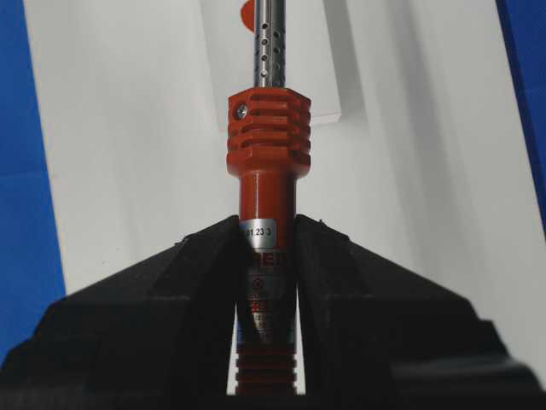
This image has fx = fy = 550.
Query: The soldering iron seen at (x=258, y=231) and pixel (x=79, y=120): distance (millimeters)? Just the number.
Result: 154
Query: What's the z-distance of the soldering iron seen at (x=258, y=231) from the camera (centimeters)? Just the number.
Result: 15.0
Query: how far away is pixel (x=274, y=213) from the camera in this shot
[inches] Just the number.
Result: 5.9
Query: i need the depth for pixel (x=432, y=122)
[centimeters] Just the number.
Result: 25.9
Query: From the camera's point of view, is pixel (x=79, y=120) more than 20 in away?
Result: No.
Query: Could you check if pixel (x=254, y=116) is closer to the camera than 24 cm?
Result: Yes.
